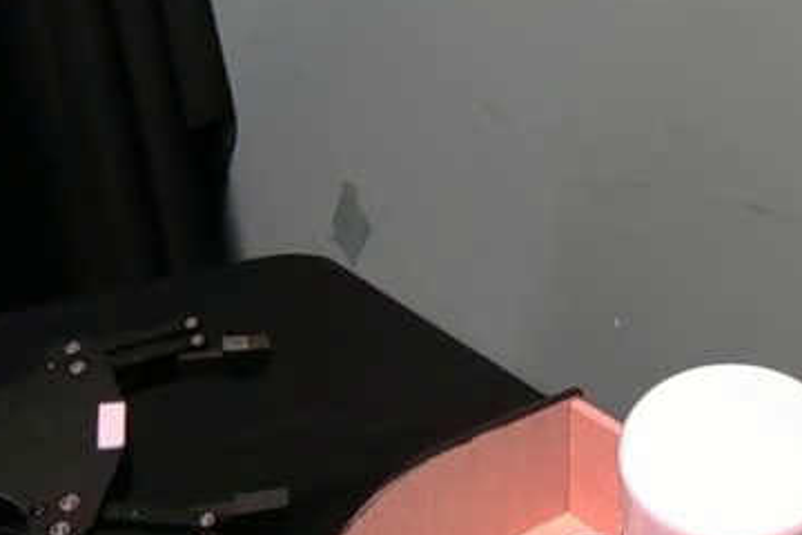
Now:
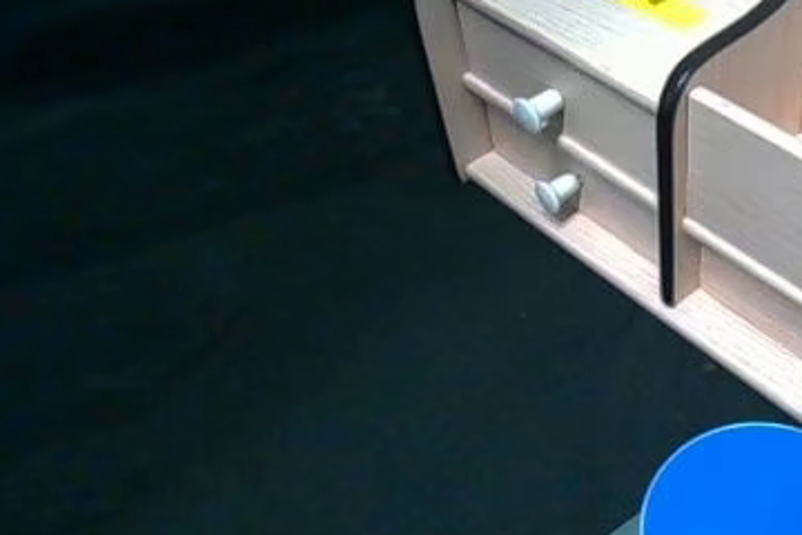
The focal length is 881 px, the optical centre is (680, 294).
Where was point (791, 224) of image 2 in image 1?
out of view
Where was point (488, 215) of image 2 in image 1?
out of view
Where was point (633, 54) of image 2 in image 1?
out of view
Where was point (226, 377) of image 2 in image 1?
out of view
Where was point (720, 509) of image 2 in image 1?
out of view
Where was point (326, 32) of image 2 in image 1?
out of view
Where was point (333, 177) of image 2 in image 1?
out of view
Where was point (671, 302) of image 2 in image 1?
out of view
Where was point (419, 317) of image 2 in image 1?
out of view
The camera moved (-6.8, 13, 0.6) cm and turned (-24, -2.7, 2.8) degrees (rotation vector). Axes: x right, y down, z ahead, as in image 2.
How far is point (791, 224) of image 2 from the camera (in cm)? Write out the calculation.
Same point in image 1: out of view, so can't triangulate
Depth ≈ 23.2 cm
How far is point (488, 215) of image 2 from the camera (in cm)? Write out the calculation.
Same point in image 1: out of view, so can't triangulate
Depth ≈ 33.1 cm
